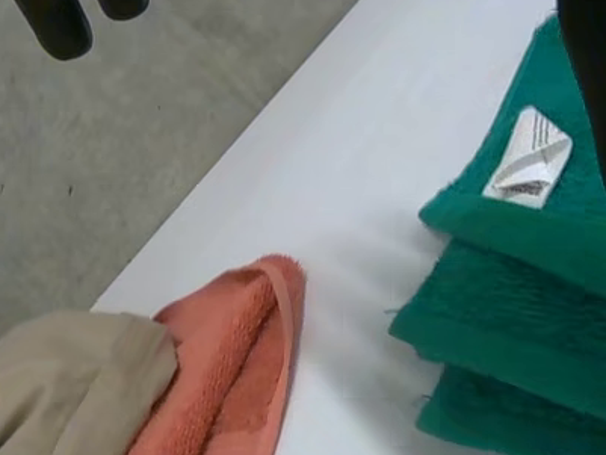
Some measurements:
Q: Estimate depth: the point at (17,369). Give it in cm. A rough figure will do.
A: 32 cm or so.
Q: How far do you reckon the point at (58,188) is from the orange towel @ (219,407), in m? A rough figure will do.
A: Around 0.40 m, point to point.
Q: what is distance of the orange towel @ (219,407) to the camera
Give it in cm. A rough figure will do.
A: Its depth is about 30 cm.
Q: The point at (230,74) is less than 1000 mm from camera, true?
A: Yes.
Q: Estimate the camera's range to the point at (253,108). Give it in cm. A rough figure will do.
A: Close to 68 cm.
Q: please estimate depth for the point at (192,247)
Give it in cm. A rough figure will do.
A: Its depth is about 53 cm.
